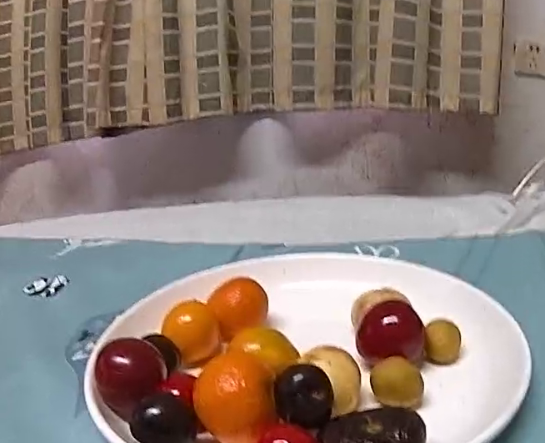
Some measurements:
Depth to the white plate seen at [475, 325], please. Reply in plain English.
The white plate seen at [475, 325] appears at a camera distance of 30.3 centimetres.
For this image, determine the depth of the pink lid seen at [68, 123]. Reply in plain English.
I can't find the pink lid in this picture.
